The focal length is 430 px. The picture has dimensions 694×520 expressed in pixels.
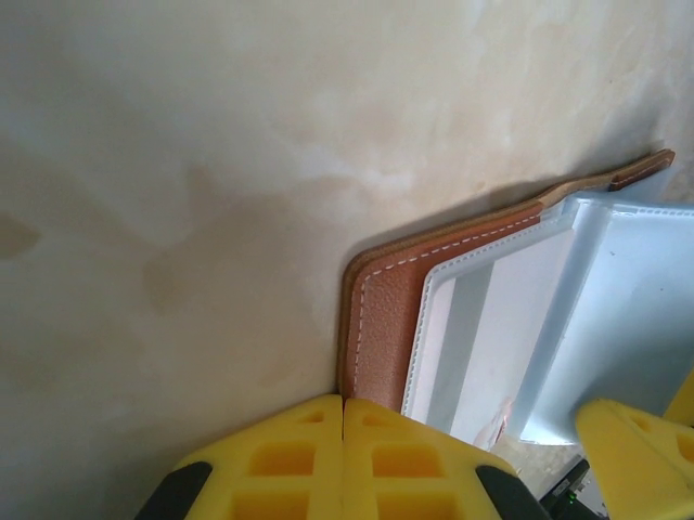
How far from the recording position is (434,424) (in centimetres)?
11.4

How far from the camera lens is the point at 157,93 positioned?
0.044 meters

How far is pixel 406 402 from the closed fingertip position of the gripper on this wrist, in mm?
16

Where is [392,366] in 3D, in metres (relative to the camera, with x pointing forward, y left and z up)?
(0.091, -0.011, -0.022)

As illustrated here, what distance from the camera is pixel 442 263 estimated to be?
8.5 centimetres

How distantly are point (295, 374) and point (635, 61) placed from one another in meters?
0.122

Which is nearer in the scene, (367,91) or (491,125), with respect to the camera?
(367,91)

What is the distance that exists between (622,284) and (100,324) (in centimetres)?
13.6

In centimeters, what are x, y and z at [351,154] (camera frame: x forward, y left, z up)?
(6.5, -0.2, 1.7)

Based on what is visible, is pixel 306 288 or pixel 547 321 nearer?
pixel 306 288

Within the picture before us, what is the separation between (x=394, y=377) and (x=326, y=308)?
2.7 cm

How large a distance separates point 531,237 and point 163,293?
0.281 ft

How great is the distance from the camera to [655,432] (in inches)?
5.13

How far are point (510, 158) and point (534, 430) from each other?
0.363 ft

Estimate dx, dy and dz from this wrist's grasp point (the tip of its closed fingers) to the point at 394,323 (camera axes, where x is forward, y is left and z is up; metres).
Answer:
(-0.009, -0.010, 0.022)

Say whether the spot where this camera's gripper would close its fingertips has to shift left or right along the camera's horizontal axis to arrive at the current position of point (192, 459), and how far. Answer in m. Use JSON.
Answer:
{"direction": "left", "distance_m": 0.023}

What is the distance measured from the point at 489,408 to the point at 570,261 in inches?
2.07

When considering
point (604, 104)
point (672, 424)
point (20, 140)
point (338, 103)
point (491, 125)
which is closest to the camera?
point (20, 140)

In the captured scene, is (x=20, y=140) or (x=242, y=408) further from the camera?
(x=242, y=408)

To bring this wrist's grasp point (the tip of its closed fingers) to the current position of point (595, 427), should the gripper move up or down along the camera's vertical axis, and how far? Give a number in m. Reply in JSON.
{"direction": "down", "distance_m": 0.021}

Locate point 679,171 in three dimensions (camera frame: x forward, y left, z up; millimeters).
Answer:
(198, -160, 43)

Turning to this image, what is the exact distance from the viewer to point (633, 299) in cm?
12.9

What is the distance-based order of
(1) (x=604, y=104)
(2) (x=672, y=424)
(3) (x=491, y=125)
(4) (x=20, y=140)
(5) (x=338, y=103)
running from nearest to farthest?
(4) (x=20, y=140) → (5) (x=338, y=103) → (3) (x=491, y=125) → (1) (x=604, y=104) → (2) (x=672, y=424)

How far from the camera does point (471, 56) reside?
0.237 ft

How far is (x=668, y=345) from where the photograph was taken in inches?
5.41

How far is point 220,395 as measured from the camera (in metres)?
0.070

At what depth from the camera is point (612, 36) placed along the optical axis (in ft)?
0.330
